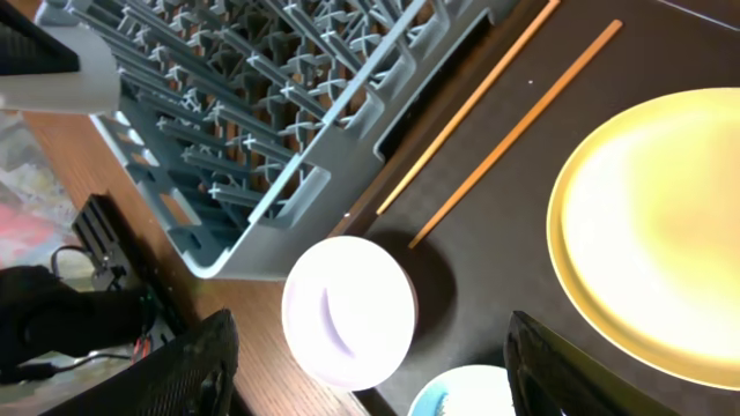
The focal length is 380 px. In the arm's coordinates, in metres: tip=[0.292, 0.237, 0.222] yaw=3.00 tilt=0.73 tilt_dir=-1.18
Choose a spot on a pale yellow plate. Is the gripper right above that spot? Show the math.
Pale yellow plate: at (659, 231)
Spot straight below the gripper: (486, 298)
Gap right in the image ≈ 0.118 m
Gap up in the image ≈ 0.047 m
Image right, in the arm's axes = (cos(yaw), sin(yaw)) = (cos(3.00), sin(3.00)) = (-0.990, 0.141)
Image up, in the arm's axes = (-sin(yaw), cos(yaw)) = (-0.141, -0.990)
Move = gap right × image right + gap up × image up = 0.118 × (-0.990, 0.141) + 0.047 × (-0.141, -0.990) = (-0.123, -0.030) m
New position = tip + move = (0.292, 0.237) + (-0.123, -0.030) = (0.169, 0.207) m
Length of the move = √((-0.123)² + (-0.030)²) = 0.127 m
Lined up (within 0.02 m)? 0.127 ≥ 0.02, so no
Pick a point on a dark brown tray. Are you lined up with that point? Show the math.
Dark brown tray: at (497, 266)
Spot straight below the gripper: (486, 298)
Gap right in the image ≈ 0.010 m
Gap up in the image ≈ 0.025 m
Image right, in the arm's axes = (cos(yaw), sin(yaw)) = (cos(3.00), sin(3.00)) = (-0.990, 0.141)
Image up, in the arm's axes = (-sin(yaw), cos(yaw)) = (-0.141, -0.990)
Move = gap right × image right + gap up × image up = 0.010 × (-0.990, 0.141) + 0.025 × (-0.141, -0.990) = (-0.013, -0.023) m
New position = tip + move = (0.292, 0.237) + (-0.013, -0.023) = (0.279, 0.214) m
Length of the move = √((-0.013)² + (-0.023)²) = 0.026 m
Lined up (within 0.02 m)? 0.026 ≥ 0.02, so no
